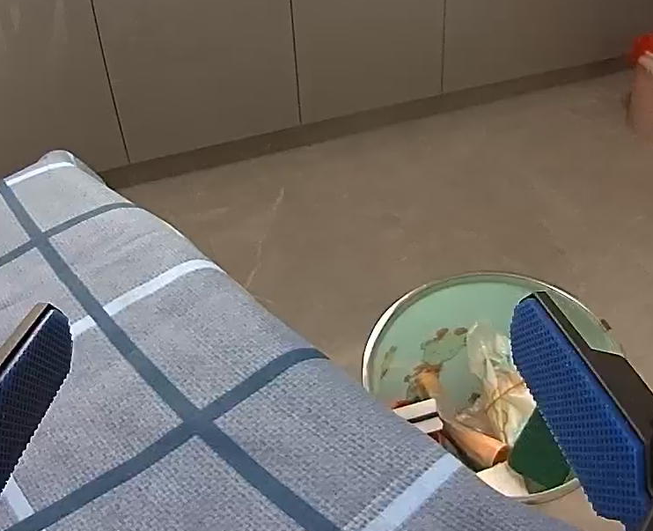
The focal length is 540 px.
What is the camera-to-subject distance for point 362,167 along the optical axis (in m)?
1.302

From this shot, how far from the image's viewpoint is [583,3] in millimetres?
1379

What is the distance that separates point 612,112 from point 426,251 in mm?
878

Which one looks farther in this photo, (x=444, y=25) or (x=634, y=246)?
(x=444, y=25)

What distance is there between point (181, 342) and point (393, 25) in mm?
1119

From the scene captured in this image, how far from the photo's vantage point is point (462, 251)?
3.563 feet

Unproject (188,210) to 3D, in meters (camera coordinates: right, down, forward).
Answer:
(-0.311, -0.119, 1.204)

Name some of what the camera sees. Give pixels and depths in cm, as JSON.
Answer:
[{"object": "plaid tablecloth", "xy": [135, 417], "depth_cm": 27.4}]

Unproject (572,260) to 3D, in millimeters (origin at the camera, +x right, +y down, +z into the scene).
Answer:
(503, 8, 1043)

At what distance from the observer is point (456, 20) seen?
1263 mm

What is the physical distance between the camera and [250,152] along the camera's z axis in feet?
4.312

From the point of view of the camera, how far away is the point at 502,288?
47.8 cm

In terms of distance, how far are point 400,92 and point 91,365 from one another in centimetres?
121.2

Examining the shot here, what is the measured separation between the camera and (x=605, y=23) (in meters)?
1.463

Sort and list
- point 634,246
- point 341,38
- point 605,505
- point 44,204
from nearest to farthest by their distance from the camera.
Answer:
point 605,505 < point 44,204 < point 634,246 < point 341,38

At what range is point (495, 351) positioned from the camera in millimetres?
466

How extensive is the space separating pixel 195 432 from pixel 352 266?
0.818m

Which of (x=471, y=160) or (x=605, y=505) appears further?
(x=471, y=160)
